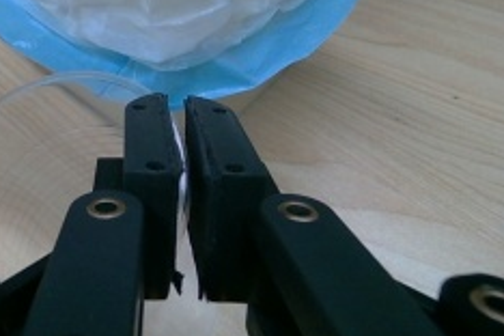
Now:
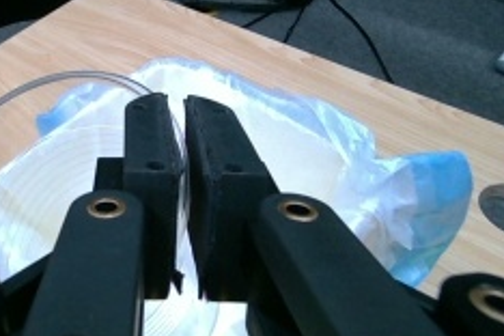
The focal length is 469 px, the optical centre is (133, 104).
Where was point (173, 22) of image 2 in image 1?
out of view
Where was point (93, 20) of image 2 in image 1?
out of view
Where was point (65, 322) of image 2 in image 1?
on the gripper
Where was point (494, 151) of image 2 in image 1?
out of view
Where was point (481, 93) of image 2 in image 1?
out of view
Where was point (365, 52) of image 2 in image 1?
out of view
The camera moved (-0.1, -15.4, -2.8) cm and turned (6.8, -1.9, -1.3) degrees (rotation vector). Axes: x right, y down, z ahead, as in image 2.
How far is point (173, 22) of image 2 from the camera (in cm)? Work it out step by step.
Same point in image 1: out of view, so can't triangulate
Estimated depth ~ 59.1 cm
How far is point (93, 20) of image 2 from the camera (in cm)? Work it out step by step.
Same point in image 1: out of view, so can't triangulate
Estimated depth ~ 62.4 cm
